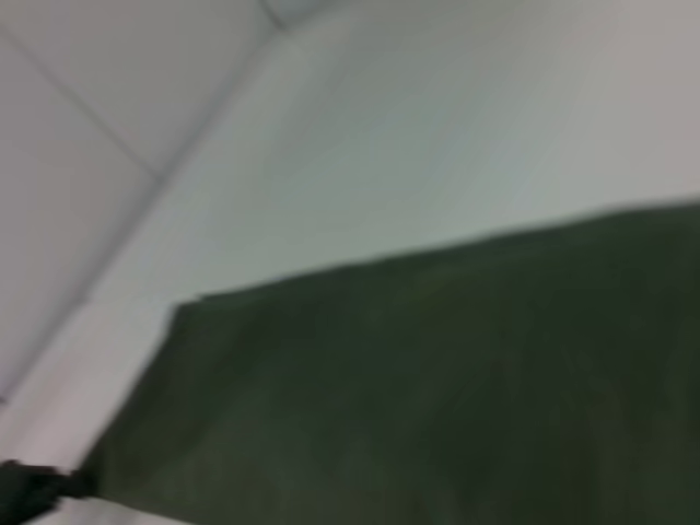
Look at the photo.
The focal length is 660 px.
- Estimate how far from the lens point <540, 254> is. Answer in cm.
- The camera is 39.9 cm from point <540, 254>.
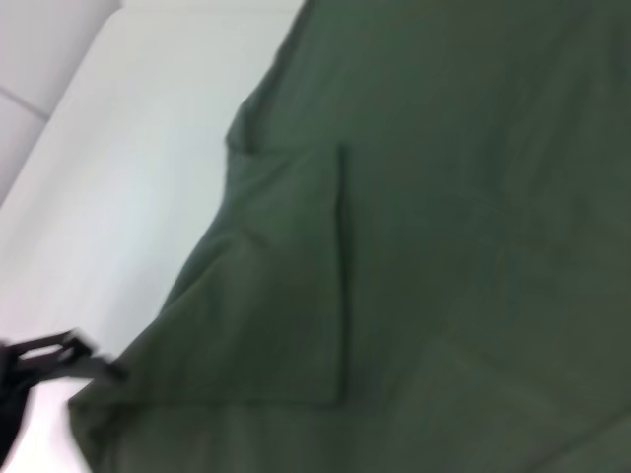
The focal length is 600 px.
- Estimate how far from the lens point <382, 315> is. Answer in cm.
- The camera is 36.9 cm from point <382, 315>.
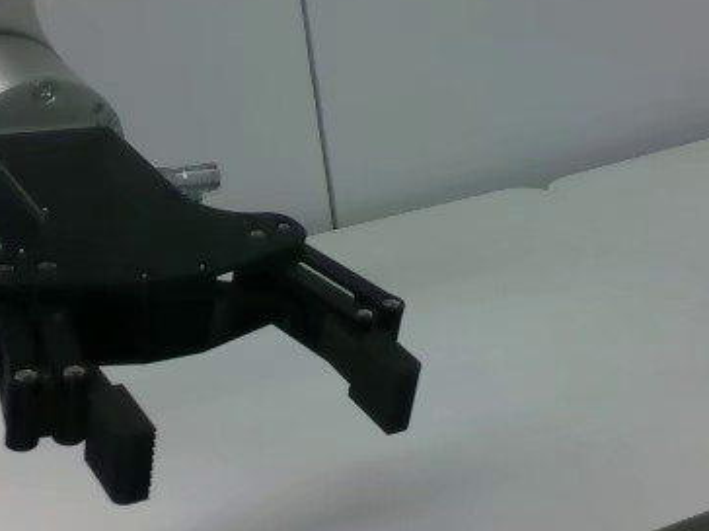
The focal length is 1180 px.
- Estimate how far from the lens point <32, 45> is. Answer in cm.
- The camera is 41.1 cm from point <32, 45>.
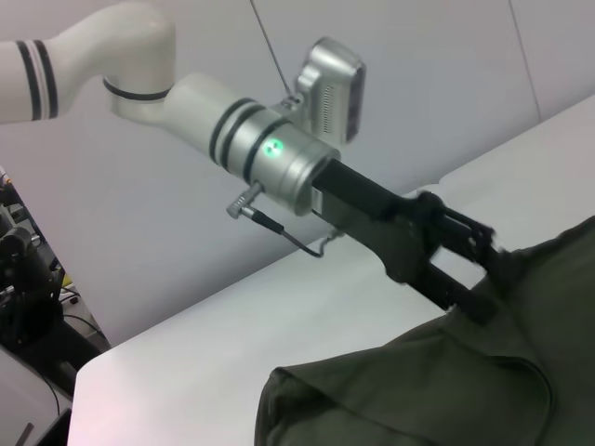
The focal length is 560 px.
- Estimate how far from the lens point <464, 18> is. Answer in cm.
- The camera is 87.8 cm from point <464, 18>.
